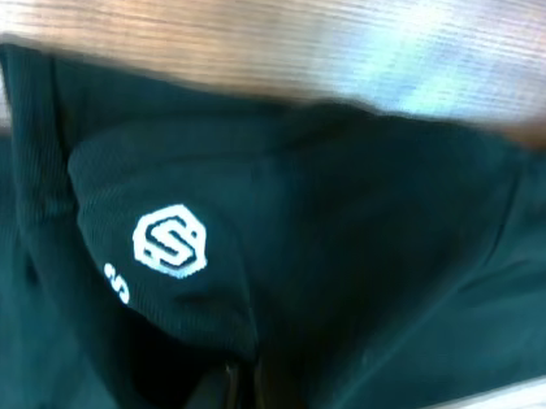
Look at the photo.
(1) distance camera the spot at pixel (72, 170)
Roughly is fine.
Solution: 15 cm
(2) As seen in the photo, which lies farther from the camera: the spot at pixel (306, 53) or the spot at pixel (537, 37)?
Solution: the spot at pixel (537, 37)
(3) What depth would a depth sensor at the camera report for the spot at pixel (177, 191)? Roughly is fine.
Solution: 17 cm
(4) How far does the camera sit from the spot at pixel (92, 218)? Roughly is fine.
Solution: 15 cm
(5) Estimate the distance that separates the spot at pixel (92, 218) and the spot at pixel (306, 53). Roughly is fine.
Solution: 11 cm
